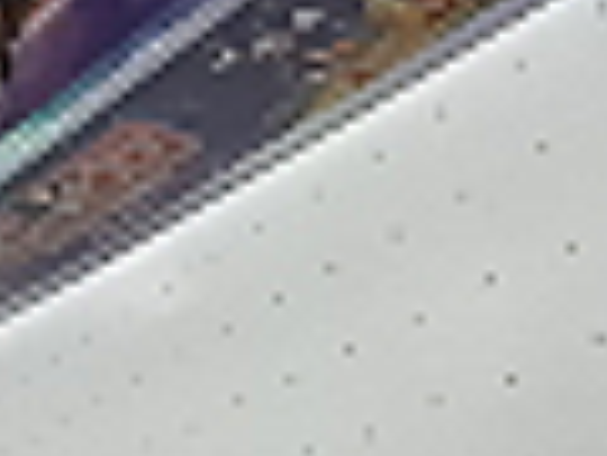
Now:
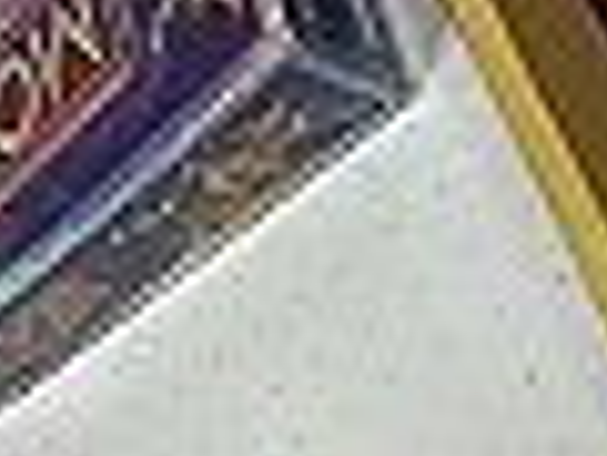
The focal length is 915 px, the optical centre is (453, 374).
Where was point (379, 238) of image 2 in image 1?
out of view
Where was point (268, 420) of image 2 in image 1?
[393, 362]
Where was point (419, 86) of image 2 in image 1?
out of view
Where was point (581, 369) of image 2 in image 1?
out of view
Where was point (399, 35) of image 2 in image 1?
out of view
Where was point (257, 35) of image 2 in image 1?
out of view
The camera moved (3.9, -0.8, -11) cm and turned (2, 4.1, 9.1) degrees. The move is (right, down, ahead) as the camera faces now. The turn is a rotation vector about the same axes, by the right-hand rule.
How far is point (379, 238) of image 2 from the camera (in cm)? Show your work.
Match in image 1: out of view, so can't triangulate
Estimated depth ≈ 32.7 cm
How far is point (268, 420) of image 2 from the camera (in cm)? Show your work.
Match in image 1: (393, 362)
Lens distortion: small
Without the rotation = (393, 362) rotated by (-2, -4.1, -9.1) degrees = (328, 409)
Disparity in x = 328 − 268 = 60 px
Pixels from centre = 328 − 453 = -125 px
Depth = (focal length × move right − pixels from centre × move ahead) / disparity = (915 × 3.9 − (-125) × (-11)) / 60 = (3568.5 − 1375) / 60 = 2193.5 / 60 = 36.6 cm
